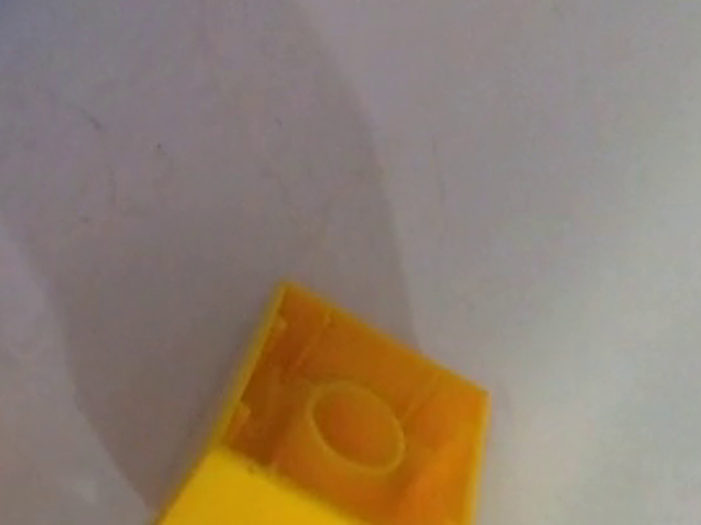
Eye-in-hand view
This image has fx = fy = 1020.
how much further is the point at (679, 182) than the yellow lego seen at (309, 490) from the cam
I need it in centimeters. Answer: approximately 3.7 cm
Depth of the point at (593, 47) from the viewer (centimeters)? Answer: approximately 14.9 cm
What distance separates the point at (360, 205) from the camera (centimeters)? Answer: approximately 14.2 cm
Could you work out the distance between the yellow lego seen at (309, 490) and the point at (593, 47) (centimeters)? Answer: approximately 7.7 cm
